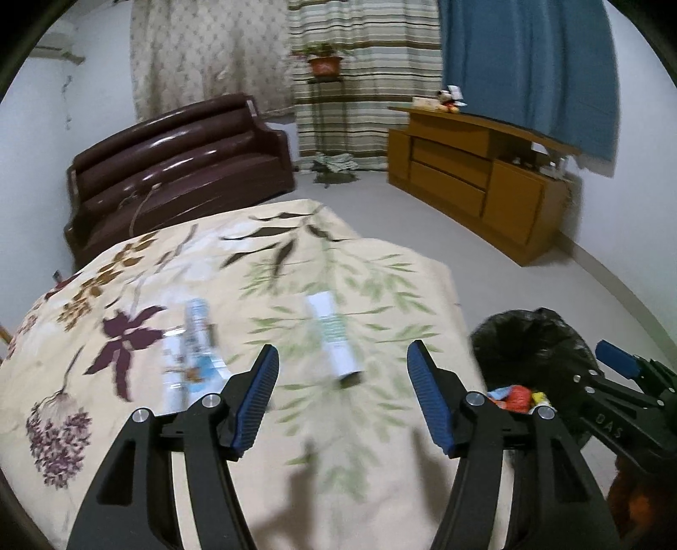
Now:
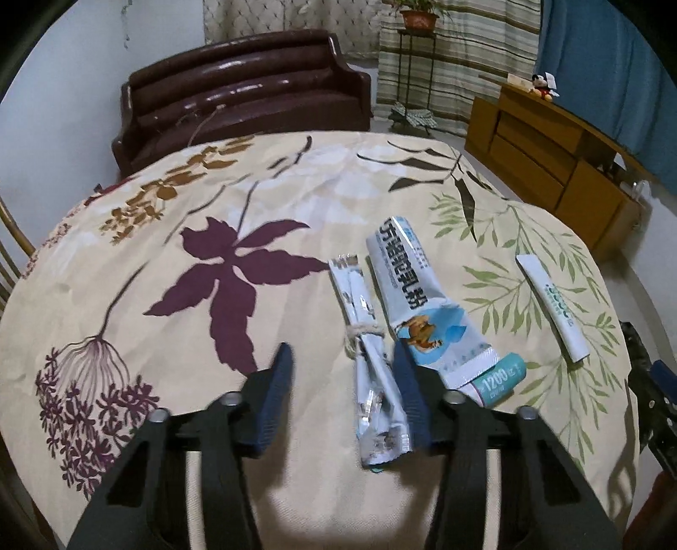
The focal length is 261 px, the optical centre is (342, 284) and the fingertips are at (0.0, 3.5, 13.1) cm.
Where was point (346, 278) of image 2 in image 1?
[172, 340]
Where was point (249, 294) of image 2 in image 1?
[130, 356]
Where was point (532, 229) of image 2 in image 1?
[342, 265]
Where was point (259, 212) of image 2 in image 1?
[142, 302]
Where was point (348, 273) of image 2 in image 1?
[174, 336]
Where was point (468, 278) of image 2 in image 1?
[251, 327]
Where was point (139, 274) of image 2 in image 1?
[81, 351]
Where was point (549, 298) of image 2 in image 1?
[321, 328]
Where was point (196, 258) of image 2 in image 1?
[109, 338]
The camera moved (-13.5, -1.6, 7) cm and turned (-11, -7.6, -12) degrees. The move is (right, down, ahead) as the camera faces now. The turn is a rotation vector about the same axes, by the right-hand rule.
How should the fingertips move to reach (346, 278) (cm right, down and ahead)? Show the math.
Same point in image 1: (172, 340)
Lens distortion: too large to triangulate
Depth ≈ 14.7 cm
Right of the camera = (x - centre x) · depth / focal length = (346 - 342) · 14.7 / 261 = 0.2 cm
Down from the camera = (y - centre y) · depth / focal length = (278 - 284) · 14.7 / 261 = -0.3 cm
From the fingertips = (right, down, depth) - fingertips = (0.2, -0.3, 14.7) - (0.0, 3.5, 13.1) = (0.2, -3.8, 1.6) cm
Would the fingertips close on that exact spot? no
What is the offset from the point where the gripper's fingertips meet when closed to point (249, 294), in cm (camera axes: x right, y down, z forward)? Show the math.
Same point in image 1: (130, 356)
Lens distortion: too large to triangulate
Depth ≈ 15.0 cm
Right of the camera ≈ -5.6 cm
Down from the camera ≈ 0.6 cm
From the fingertips = (right, down, depth) - fingertips = (-5.6, 0.6, 15.0) - (0.0, 3.5, 13.1) = (-5.6, -2.9, 1.9) cm
Would the fingertips close on that exact spot? no
